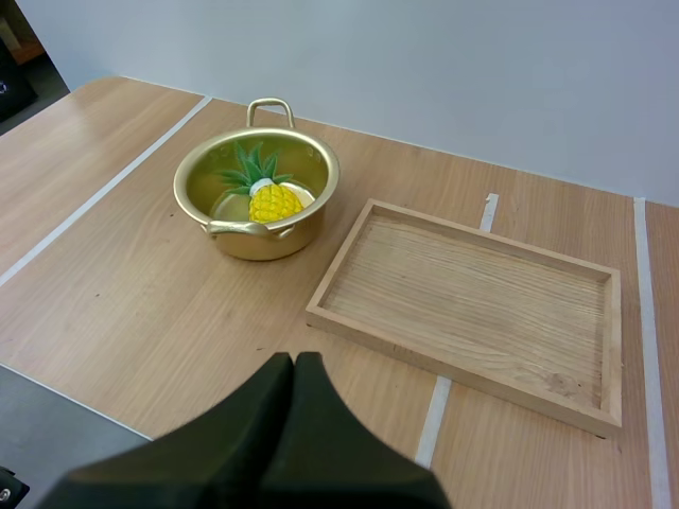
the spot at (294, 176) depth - 18.6 inches.
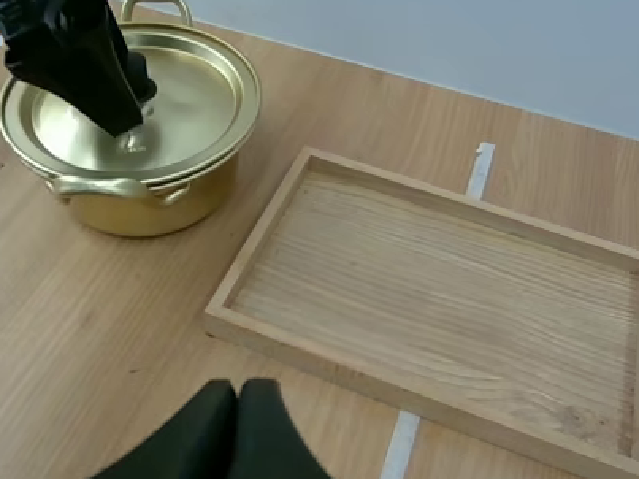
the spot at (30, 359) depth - 14.2 inches.
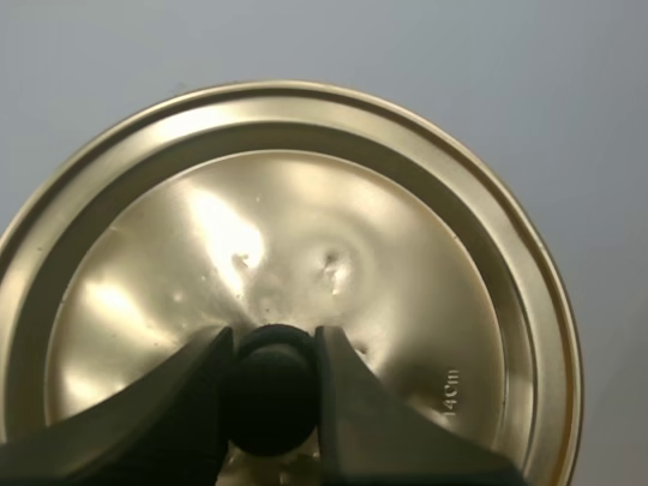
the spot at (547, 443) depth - 5.1 inches.
